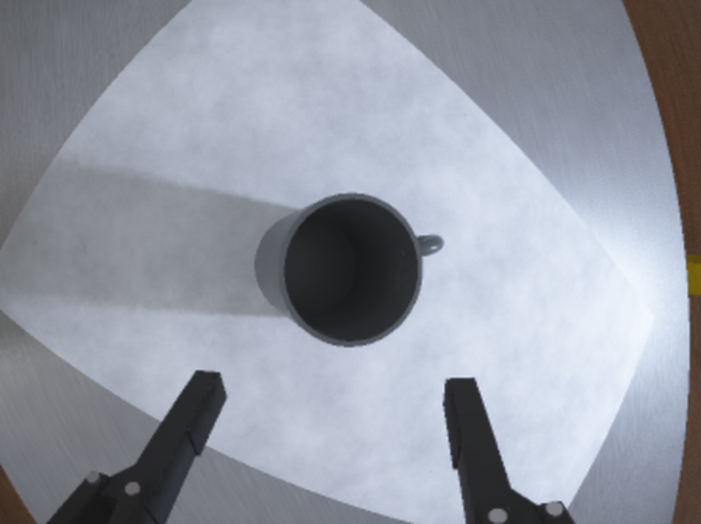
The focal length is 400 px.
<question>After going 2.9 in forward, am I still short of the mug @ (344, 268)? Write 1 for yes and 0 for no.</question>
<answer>1</answer>
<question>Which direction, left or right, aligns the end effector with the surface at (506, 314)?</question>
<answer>right</answer>
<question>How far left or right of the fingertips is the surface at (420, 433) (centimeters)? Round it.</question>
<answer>right by 5 cm</answer>
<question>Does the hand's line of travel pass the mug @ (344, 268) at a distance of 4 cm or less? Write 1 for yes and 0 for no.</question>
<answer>1</answer>
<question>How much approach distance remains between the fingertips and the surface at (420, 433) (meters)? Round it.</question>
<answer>0.14 m</answer>
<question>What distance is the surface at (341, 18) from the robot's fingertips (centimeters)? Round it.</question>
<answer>30 cm</answer>
